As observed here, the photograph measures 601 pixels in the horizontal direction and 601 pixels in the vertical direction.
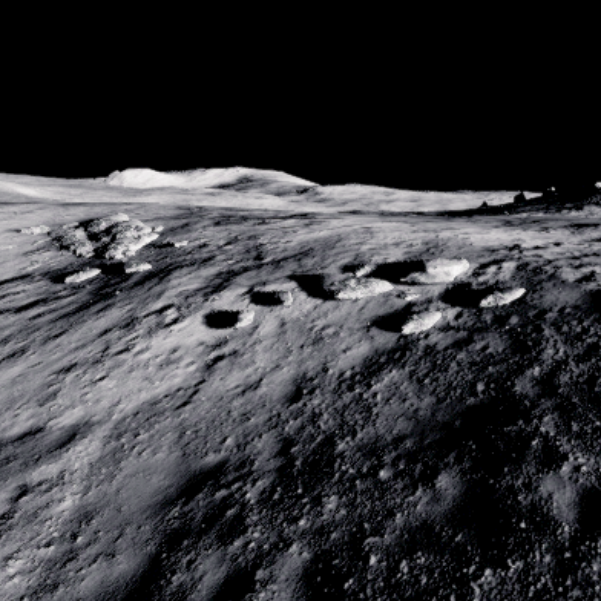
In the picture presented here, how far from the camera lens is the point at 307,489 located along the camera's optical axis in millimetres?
7037

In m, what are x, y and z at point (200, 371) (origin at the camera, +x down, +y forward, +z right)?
(1.50, 10.51, -2.16)

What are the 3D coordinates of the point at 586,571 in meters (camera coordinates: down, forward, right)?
(2.74, 5.28, 2.90)

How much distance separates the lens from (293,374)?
9.83 meters

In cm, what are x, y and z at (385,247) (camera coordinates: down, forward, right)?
(-179, 1638, 281)

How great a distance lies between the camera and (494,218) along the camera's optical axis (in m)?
35.1

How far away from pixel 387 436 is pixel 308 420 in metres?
1.38

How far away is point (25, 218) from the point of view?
81.9 ft

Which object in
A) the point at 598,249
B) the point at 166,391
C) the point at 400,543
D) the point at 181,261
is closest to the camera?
the point at 400,543

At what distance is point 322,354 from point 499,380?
3.41 metres

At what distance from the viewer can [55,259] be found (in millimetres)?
17947

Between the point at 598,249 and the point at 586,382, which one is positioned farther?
the point at 598,249

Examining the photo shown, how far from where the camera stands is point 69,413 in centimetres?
983

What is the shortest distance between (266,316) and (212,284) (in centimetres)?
273

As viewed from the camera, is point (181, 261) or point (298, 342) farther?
point (181, 261)

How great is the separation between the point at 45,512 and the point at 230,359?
4.45 meters

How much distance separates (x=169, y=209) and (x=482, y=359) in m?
21.6

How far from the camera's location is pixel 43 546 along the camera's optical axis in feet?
22.6

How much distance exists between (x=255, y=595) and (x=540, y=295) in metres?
8.91

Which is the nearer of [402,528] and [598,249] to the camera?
[402,528]

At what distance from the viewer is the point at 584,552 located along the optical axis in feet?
17.9

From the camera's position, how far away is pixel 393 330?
1068cm

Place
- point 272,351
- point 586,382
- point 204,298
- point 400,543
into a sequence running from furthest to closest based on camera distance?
point 204,298, point 272,351, point 586,382, point 400,543
